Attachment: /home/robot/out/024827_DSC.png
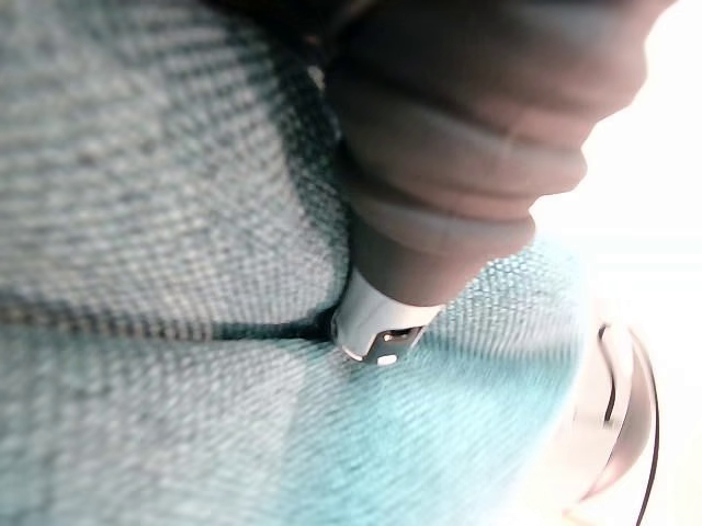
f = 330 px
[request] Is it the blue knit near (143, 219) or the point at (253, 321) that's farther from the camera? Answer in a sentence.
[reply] Of the blue knit near (143, 219) and the point at (253, 321), the one with the larger depth is the point at (253, 321).
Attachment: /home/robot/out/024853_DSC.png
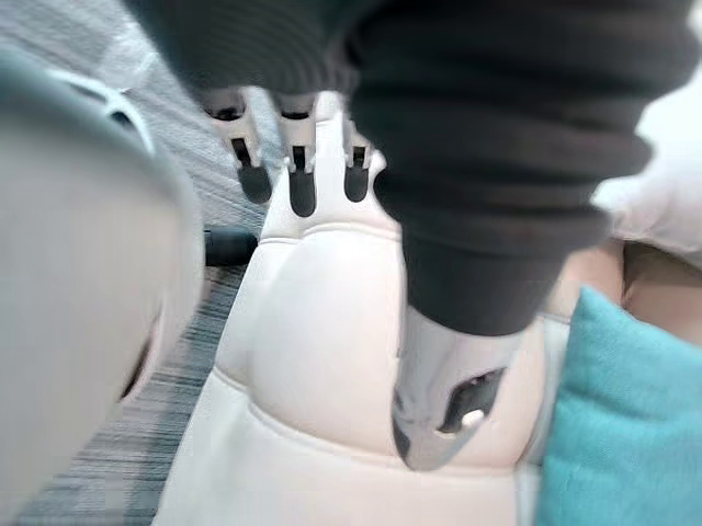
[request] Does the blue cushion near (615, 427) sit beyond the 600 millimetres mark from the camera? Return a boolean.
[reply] False
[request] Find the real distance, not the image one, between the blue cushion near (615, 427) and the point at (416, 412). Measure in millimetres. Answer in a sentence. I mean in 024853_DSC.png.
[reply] A string stretched from the blue cushion near (615, 427) to the point at (416, 412) would measure 384 millimetres.
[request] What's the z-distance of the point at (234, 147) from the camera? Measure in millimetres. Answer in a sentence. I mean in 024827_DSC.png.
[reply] In camera coordinates, the point at (234, 147) has a depth of 60 millimetres.
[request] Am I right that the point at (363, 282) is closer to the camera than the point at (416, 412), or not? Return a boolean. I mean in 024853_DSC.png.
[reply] False
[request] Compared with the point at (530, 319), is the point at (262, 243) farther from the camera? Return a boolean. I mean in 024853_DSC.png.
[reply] True
